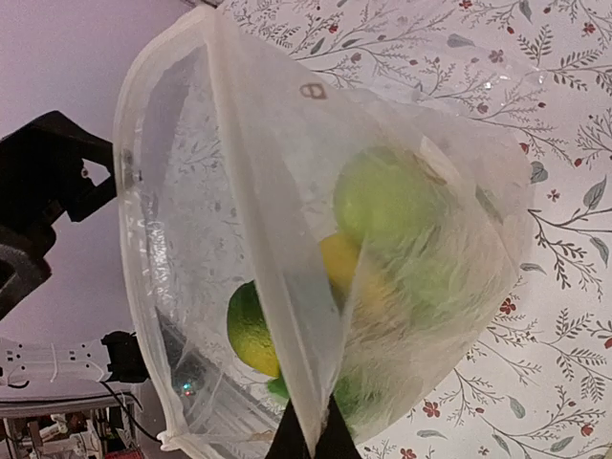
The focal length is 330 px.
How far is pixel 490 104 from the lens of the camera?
0.260 metres

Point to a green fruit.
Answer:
[382, 195]

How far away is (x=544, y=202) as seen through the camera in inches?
8.86

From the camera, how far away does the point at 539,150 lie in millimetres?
229

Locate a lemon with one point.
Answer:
(338, 258)

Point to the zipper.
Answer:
[235, 163]

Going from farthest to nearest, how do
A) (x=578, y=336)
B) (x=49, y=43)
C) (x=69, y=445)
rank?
1. (x=69, y=445)
2. (x=49, y=43)
3. (x=578, y=336)

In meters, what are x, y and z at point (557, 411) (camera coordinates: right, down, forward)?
(0.214, 0.157, 0.191)

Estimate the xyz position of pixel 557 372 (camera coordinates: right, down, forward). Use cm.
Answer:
(21.0, 12.1, 19.9)

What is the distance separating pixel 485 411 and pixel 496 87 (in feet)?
0.989

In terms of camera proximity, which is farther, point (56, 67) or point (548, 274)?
point (56, 67)

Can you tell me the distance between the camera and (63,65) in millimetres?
469

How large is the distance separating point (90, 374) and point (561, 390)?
605 millimetres

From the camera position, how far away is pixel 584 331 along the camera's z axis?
0.190 m

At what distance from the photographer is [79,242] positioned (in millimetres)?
587

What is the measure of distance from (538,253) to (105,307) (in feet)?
2.669

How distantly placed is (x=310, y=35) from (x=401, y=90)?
0.189m

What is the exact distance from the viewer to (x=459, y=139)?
27.2 centimetres

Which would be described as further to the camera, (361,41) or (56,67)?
(56,67)

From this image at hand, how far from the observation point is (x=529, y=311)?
22.5 centimetres
